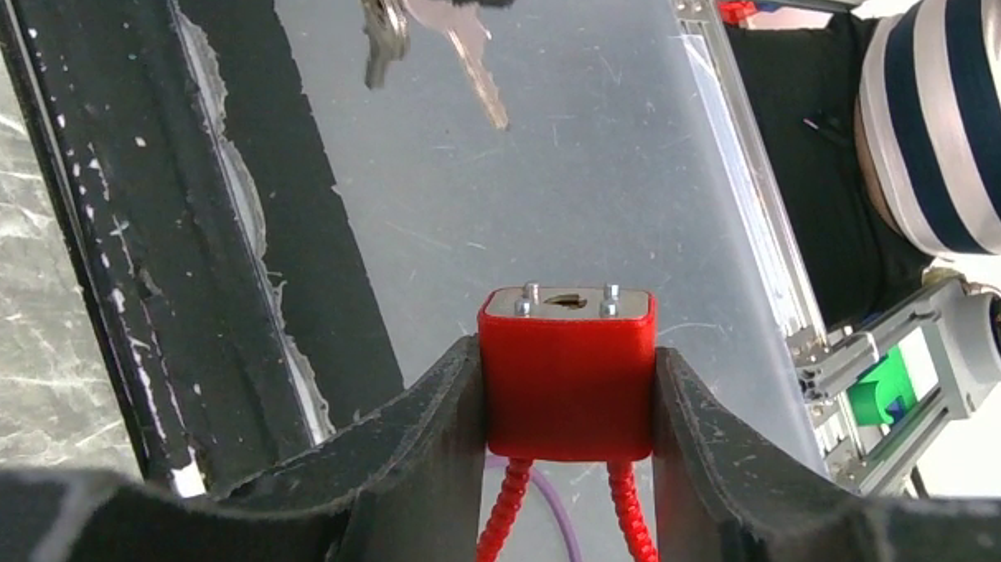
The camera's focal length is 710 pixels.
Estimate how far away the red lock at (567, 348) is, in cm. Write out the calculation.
Real size: about 3.3 cm
Edge pixels: (567, 287), (567, 460)
Apparent size = 460 - 287 = 173 px
Depth = focal length * real size / apparent size = 710 * 3.3 / 173 = 13.5 cm
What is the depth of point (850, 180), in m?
0.949
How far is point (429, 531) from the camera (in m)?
0.088
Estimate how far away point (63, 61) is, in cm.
31.4
